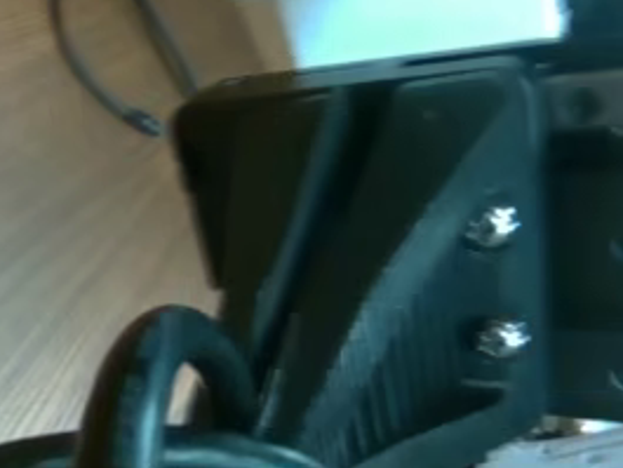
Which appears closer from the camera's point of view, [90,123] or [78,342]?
[78,342]

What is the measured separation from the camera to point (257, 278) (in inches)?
4.18

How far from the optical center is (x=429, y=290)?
0.117 meters

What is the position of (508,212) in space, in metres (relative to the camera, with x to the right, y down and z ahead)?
(0.030, -0.003, 0.125)

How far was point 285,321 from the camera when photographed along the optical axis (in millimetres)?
104

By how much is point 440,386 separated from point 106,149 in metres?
0.415

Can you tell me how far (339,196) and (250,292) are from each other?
21 millimetres

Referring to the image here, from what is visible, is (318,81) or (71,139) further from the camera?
(71,139)

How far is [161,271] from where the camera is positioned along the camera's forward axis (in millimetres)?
512

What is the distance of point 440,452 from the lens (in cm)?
12.5

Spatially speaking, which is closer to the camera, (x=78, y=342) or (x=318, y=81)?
(x=318, y=81)

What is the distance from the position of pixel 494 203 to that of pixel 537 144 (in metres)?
0.015

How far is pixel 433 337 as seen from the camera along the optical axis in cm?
12.1

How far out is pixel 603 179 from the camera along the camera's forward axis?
142mm

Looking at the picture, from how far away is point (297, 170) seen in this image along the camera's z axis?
11.5 centimetres

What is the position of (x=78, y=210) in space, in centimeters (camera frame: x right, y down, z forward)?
(-13.9, -1.4, 44.3)

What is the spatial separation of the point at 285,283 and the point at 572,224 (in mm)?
63

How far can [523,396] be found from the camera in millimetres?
138

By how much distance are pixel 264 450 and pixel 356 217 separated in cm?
3.8

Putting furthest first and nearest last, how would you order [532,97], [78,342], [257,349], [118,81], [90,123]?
[118,81] → [90,123] → [78,342] → [532,97] → [257,349]

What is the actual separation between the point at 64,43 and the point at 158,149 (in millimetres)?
110

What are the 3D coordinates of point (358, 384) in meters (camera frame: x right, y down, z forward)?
(0.006, 0.021, 0.107)

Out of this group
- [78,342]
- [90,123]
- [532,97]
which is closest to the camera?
[532,97]
